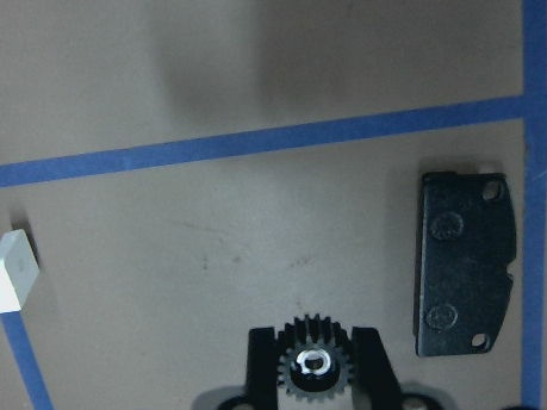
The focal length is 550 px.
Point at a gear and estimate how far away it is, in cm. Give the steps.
Position in the image: (316, 370)
Edges: (315, 316), (315, 398)
Apparent span = 398 - 316 = 82 px
Real span: about 2.2 cm
Depth = focal length * real span / apparent span = 550 * 2.2 / 82 = 14.8 cm
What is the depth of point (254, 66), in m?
0.220
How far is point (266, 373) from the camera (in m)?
0.131
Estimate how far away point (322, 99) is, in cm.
22.5
